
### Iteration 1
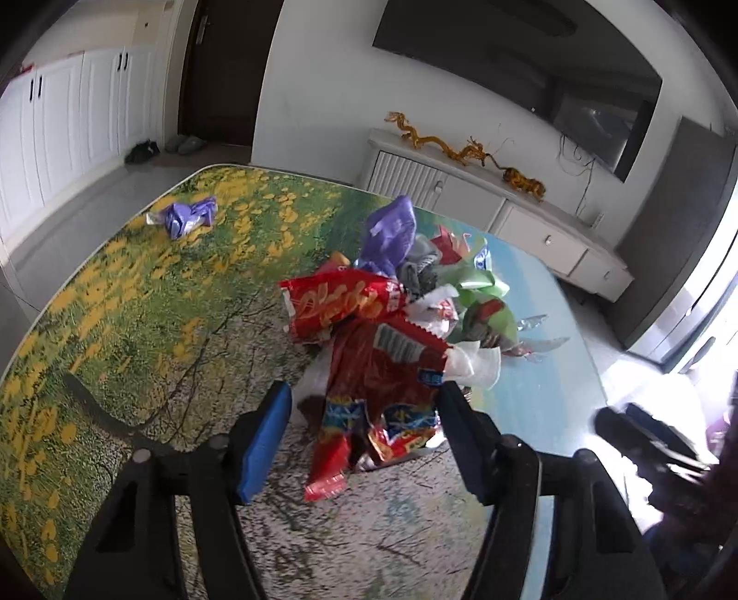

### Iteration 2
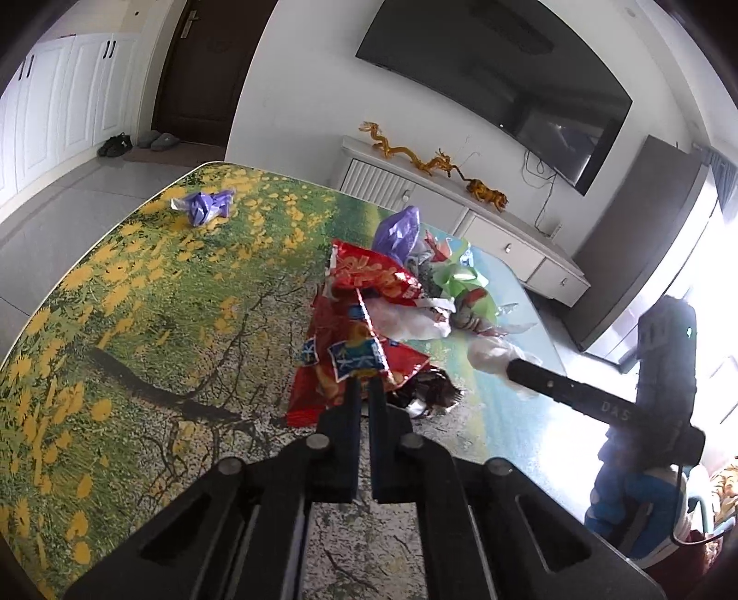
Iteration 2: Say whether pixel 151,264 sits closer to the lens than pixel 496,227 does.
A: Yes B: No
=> A
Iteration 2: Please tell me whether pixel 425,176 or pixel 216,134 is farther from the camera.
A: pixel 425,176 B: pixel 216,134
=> B
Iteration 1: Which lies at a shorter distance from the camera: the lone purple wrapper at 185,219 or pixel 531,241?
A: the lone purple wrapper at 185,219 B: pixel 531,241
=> A
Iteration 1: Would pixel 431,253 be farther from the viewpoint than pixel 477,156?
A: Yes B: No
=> B
